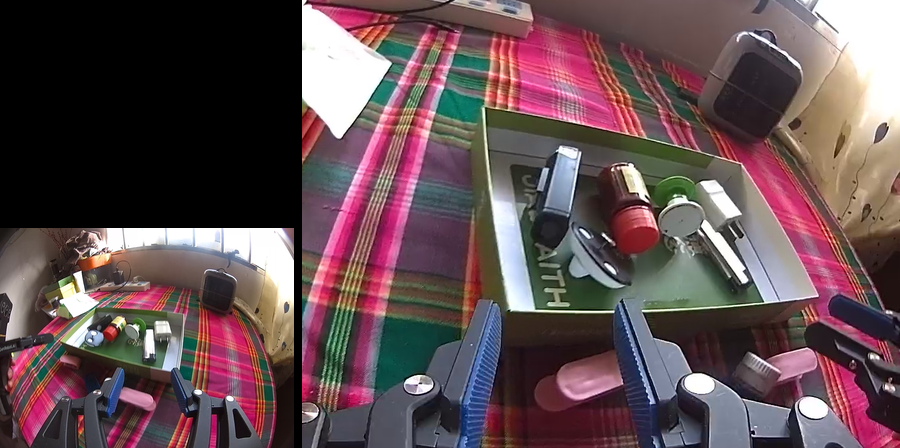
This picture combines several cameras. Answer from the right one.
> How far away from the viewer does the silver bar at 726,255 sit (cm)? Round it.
Roughly 27 centimetres from the viewpoint.
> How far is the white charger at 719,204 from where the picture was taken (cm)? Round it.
29 centimetres.
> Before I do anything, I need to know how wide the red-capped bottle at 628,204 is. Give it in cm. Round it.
3 centimetres, roughly.
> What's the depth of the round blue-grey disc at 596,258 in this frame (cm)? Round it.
The camera is 20 centimetres from the round blue-grey disc at 596,258.
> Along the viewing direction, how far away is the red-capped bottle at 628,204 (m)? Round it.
Around 0.24 metres.
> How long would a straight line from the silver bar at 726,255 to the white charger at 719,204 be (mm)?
Around 46 millimetres.
